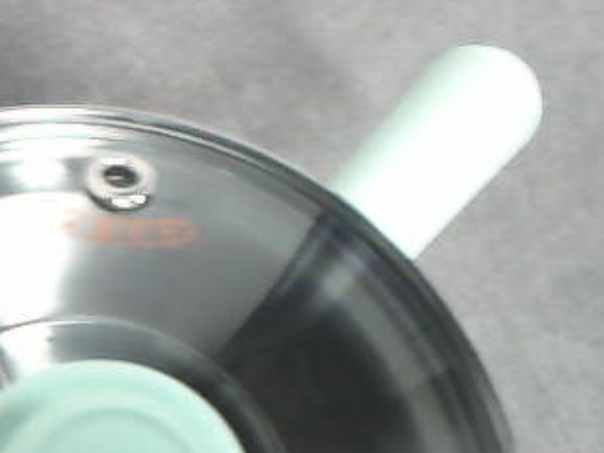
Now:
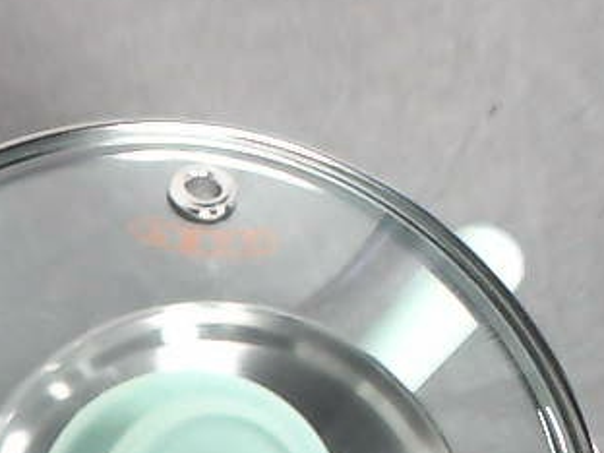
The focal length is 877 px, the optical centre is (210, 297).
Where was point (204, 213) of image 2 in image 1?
moved
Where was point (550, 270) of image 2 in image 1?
hidden
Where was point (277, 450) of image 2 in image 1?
moved
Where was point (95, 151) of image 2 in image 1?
moved
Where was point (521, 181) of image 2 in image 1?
[485, 21]
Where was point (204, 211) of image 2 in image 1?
moved
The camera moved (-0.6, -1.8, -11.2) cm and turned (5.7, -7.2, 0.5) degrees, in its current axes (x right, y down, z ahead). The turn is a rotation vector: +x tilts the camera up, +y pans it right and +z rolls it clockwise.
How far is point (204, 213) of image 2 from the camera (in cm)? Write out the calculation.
Match in image 1: it moved, so can't triangulate
Depth by eye ≈ 17.8 cm
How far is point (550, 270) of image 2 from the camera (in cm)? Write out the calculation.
Match in image 1: hidden, so can't triangulate
Depth by eye ≈ 46.6 cm
